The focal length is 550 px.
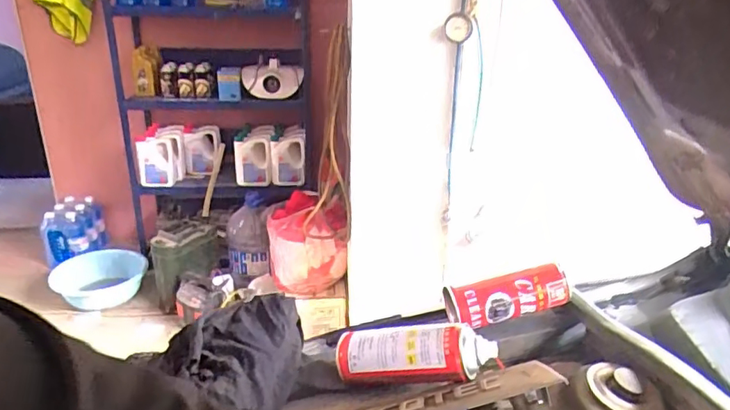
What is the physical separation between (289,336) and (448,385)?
20.8 cm

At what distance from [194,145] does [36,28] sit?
0.74 metres

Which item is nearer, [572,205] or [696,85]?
[696,85]

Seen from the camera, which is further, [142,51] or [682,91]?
[142,51]

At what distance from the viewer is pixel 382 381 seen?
0.65 metres

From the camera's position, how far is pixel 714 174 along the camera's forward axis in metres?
0.65

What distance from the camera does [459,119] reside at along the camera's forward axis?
4.863ft

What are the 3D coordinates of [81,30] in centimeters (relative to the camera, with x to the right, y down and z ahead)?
(-106.9, -65.7, 207.6)

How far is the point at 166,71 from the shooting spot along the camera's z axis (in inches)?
80.33

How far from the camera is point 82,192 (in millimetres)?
2604

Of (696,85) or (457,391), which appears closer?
(696,85)

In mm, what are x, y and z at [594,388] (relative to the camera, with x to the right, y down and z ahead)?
(249, 200, 598)

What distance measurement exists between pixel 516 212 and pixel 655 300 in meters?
0.95

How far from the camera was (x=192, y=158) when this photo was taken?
2.34 metres

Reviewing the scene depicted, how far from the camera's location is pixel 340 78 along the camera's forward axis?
180.5cm

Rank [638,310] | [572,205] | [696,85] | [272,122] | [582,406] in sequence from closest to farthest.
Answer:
[696,85]
[582,406]
[638,310]
[572,205]
[272,122]

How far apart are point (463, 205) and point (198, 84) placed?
1.12 m

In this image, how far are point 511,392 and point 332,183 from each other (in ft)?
4.14

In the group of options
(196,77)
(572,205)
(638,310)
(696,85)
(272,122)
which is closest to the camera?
(696,85)

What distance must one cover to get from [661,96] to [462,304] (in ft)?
1.11

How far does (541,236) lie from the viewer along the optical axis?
1.79 meters

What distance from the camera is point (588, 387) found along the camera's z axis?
60.3cm

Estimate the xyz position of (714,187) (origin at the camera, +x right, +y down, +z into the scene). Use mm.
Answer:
(424, -22, 668)
